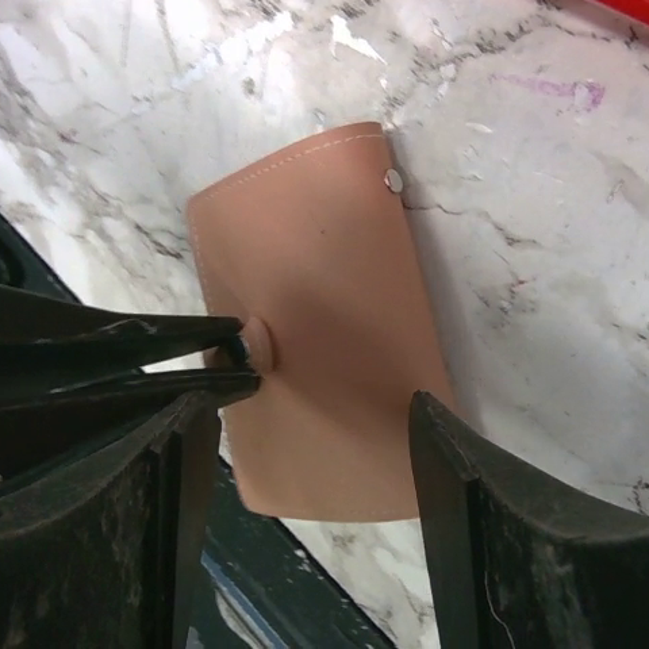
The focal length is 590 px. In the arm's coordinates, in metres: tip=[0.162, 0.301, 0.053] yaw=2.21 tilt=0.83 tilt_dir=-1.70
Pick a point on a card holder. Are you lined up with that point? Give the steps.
Card holder: at (337, 311)
Where the gripper would land, going straight down: (353, 379)
Error right in the picture ≈ -0.006 m
Error up in the picture ≈ 0.018 m
Picture right, in the arm's axes = (cos(yaw), sin(yaw)) = (cos(2.21), sin(2.21)) = (-0.597, 0.803)
Picture up, in the arm's axes = (-sin(yaw), cos(yaw)) = (-0.803, -0.597)
Move = error right × picture right + error up × picture up = -0.006 × (-0.597, 0.803) + 0.018 × (-0.803, -0.597) = (-0.011, -0.016) m
New position = tip + move = (0.162, 0.301) + (-0.011, -0.016) = (0.151, 0.285) m
Length of the move = √((-0.011)² + (-0.016)²) = 0.019 m
Lined up (within 0.02 m)? 0.019 < 0.02, so yes
